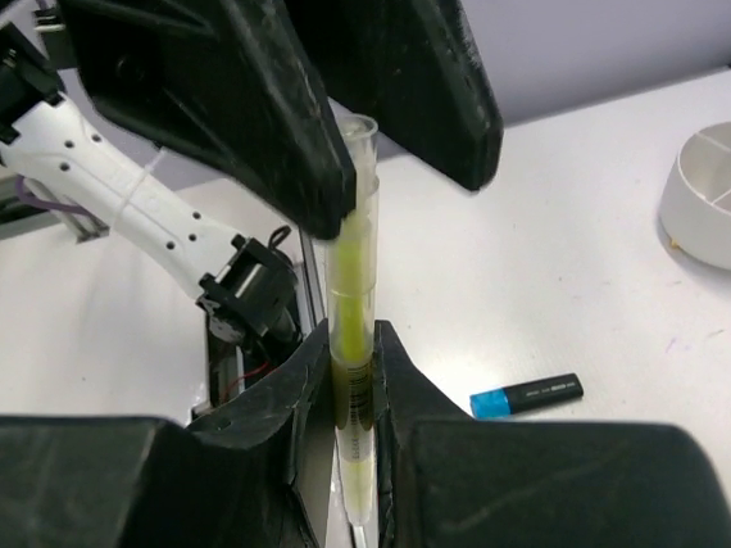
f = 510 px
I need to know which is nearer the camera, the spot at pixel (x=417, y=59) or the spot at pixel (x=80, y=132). The spot at pixel (x=417, y=59).
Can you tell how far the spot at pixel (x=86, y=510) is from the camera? 0.031 m.
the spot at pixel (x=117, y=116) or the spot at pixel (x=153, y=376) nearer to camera The spot at pixel (x=117, y=116).
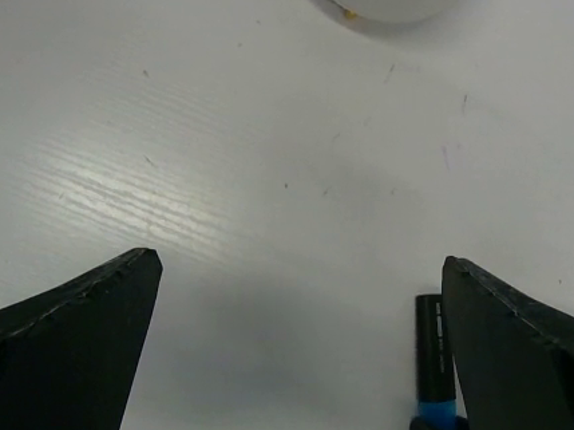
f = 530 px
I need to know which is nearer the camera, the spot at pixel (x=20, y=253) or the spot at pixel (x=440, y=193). The spot at pixel (x=20, y=253).
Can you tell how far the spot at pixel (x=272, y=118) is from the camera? 0.357 m.
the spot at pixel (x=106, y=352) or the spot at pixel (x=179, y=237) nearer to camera The spot at pixel (x=106, y=352).
